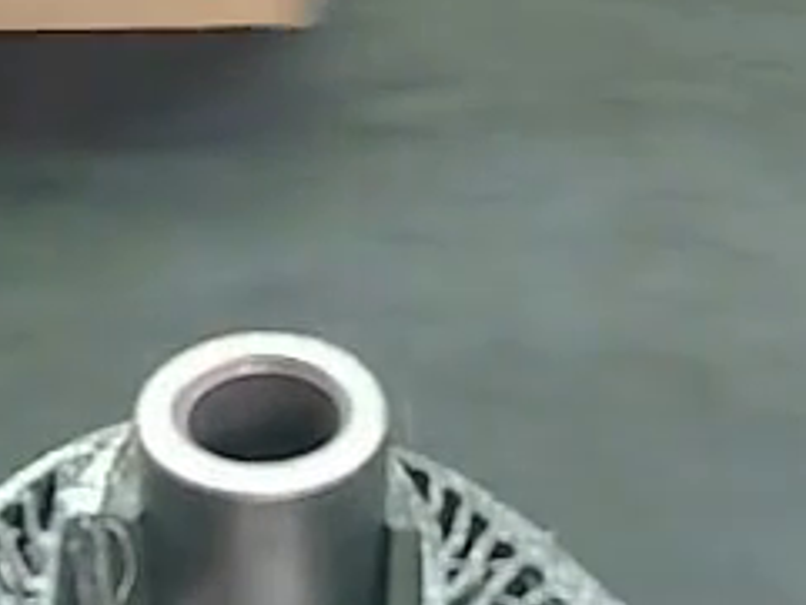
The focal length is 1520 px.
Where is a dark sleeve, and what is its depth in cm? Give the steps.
Location: (262, 603)
Edges: (145, 573), (389, 573)
Apparent size = 389 - 145 = 244 px
Actual size: about 1.9 cm
Distance = focal length * actual size / apparent size = 1520 * 1.9 / 244 = 11.8 cm
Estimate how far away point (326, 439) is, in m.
0.123
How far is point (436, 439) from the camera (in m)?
0.247
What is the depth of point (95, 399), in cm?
26.0
